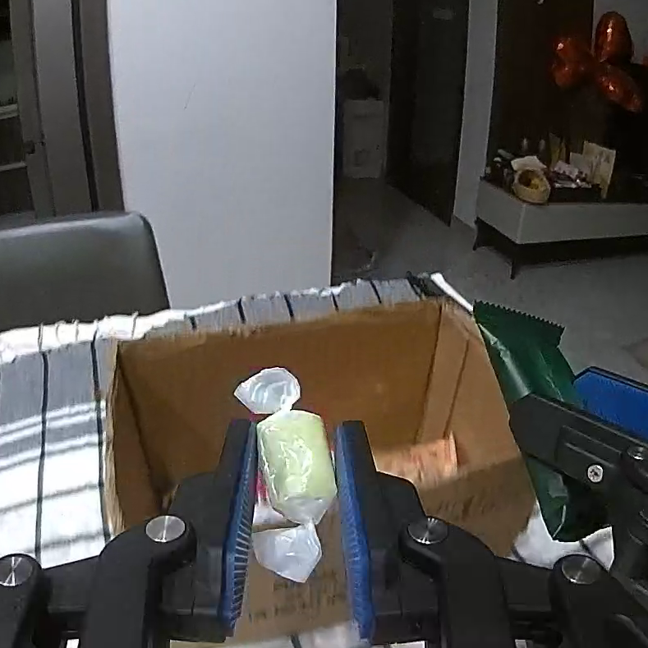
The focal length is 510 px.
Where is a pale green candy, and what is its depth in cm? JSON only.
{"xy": [294, 447], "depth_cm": 11.7}
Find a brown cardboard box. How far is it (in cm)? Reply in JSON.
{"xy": [408, 369], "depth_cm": 37.2}
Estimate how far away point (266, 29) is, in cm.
115.8
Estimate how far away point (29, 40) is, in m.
1.198
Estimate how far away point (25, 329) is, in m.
0.584
